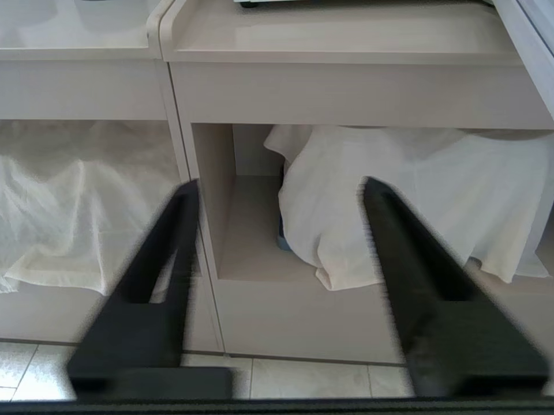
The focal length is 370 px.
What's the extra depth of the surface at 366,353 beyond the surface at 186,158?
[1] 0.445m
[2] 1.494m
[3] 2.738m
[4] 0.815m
1
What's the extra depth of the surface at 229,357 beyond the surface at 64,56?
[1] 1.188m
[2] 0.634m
2
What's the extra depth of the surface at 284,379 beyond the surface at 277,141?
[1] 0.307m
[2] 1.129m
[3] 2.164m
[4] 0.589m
1
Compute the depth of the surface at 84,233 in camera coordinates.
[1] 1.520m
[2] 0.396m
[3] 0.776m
3
